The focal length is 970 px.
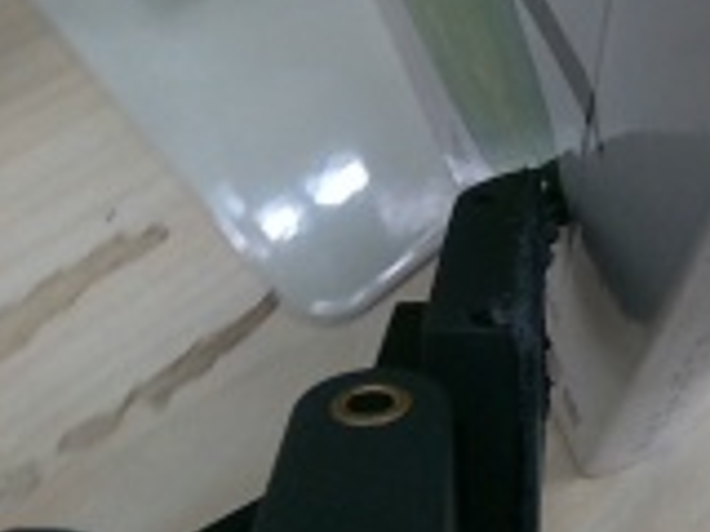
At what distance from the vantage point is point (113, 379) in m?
0.171

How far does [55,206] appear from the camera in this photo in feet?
0.604

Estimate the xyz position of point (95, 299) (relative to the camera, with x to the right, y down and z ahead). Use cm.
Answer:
(-4.2, 0.5, 17.7)

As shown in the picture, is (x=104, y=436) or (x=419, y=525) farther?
(x=104, y=436)

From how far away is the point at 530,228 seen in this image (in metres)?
0.090

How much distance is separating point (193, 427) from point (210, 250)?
0.031m

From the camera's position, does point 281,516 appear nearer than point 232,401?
Yes

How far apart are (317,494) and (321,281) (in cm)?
10.8

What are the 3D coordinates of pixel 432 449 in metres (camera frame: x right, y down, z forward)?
(0.005, 0.012, 0.067)

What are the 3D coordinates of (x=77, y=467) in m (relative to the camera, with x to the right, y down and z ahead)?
(-0.042, 0.031, 0.167)

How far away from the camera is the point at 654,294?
0.080 m

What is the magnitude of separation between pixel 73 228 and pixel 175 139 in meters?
0.023

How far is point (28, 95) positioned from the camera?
0.193m

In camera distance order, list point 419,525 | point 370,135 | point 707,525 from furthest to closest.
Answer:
point 370,135
point 707,525
point 419,525

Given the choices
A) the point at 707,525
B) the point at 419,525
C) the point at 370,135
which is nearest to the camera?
the point at 419,525

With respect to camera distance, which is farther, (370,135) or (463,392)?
(370,135)

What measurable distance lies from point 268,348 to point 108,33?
7.1 cm

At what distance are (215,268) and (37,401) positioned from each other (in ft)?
0.111

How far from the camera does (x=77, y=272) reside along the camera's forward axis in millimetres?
179

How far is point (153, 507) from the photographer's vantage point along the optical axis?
163mm

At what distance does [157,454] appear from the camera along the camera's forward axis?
0.166 metres

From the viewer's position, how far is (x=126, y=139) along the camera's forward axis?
0.614ft

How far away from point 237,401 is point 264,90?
0.058 m
